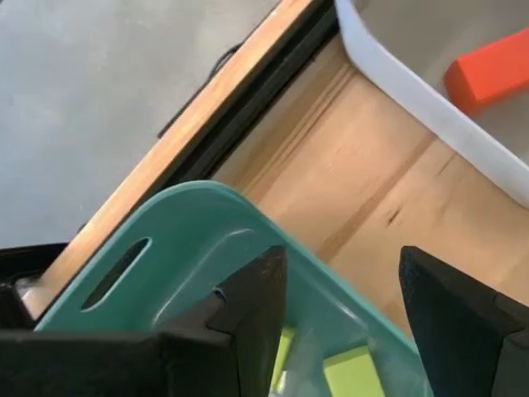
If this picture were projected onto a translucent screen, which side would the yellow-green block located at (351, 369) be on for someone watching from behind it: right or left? left
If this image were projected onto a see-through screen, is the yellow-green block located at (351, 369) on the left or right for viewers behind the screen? left
